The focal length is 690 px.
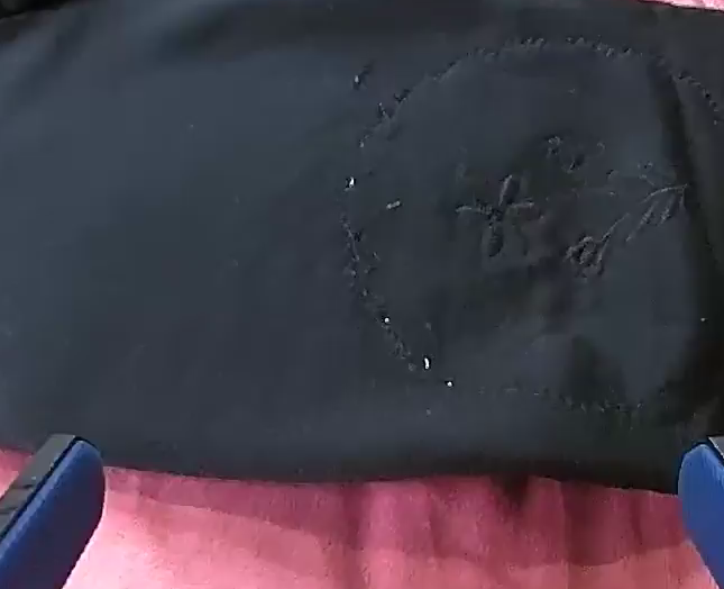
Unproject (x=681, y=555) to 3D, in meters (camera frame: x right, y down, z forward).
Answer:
(0.082, 0.070, 0.158)

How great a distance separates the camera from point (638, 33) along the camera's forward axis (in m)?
0.225

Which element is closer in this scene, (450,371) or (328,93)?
(450,371)

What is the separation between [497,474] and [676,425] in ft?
0.157

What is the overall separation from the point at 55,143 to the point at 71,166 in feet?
0.054

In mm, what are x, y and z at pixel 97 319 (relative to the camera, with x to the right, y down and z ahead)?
(-81, 9, 201)

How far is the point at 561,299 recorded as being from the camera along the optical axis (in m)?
0.187

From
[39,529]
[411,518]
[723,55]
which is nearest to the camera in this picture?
[39,529]

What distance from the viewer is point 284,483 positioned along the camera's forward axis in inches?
7.15

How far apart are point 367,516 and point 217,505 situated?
41 mm

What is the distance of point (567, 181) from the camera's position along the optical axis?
8.04 inches

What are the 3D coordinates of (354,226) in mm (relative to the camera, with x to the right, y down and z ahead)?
(-2, -20, 208)

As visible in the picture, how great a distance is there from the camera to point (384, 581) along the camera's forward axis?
0.165 meters

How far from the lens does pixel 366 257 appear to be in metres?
0.202

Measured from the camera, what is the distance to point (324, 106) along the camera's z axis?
0.759 ft

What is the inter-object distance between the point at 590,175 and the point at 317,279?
0.294 feet

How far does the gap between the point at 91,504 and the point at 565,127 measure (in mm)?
177

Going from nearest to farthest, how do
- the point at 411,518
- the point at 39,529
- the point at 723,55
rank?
the point at 39,529
the point at 411,518
the point at 723,55

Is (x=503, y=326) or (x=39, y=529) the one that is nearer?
(x=39, y=529)

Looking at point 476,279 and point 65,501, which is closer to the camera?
point 65,501

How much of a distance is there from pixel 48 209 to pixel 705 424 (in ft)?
0.716

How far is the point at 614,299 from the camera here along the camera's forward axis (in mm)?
183

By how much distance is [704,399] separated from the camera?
0.166 metres
